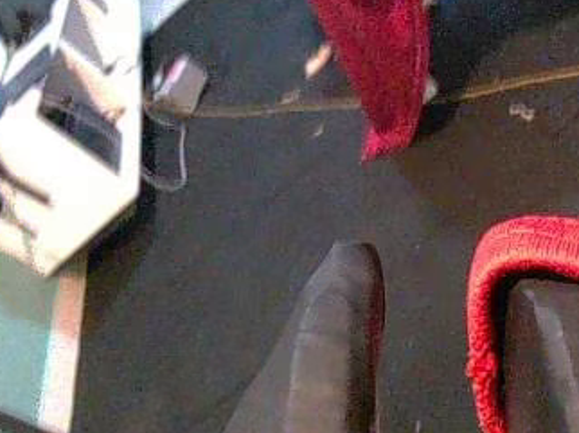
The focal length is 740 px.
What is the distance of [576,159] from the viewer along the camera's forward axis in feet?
3.621

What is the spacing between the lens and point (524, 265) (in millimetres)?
87

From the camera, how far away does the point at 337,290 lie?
0.083 metres

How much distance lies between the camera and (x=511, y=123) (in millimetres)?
1254

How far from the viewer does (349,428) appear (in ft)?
0.218

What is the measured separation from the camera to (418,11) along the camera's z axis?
3.880 ft

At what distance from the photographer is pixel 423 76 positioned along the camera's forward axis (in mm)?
1268
